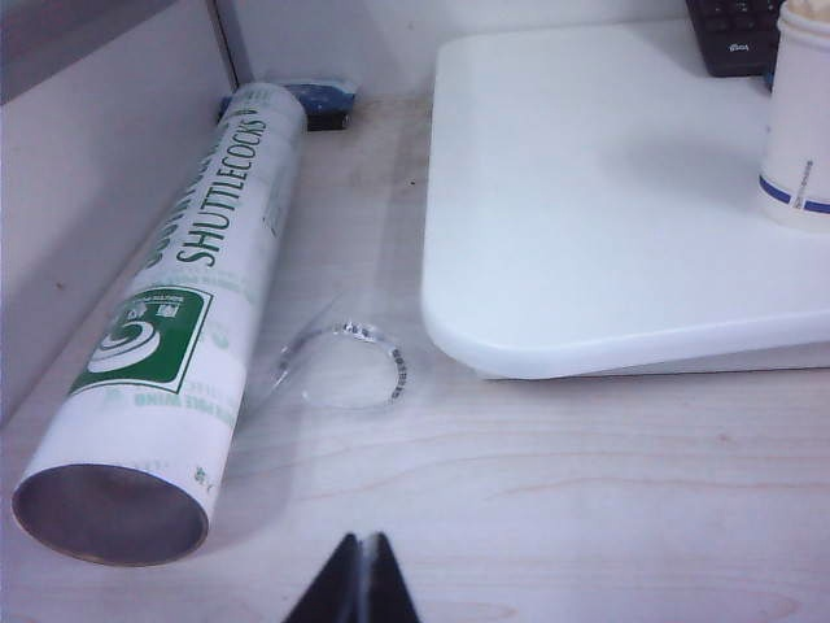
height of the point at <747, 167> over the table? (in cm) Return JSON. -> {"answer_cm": 6.0}
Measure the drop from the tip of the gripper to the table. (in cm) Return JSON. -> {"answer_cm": 12.8}
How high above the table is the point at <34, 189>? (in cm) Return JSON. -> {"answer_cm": 7.7}
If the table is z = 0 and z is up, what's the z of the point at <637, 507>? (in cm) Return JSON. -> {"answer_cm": 0.0}
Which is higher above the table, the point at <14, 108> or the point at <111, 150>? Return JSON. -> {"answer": "point at <14, 108>"}
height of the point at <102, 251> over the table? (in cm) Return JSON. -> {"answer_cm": 1.7}
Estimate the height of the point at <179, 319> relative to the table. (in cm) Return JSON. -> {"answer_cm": 6.3}
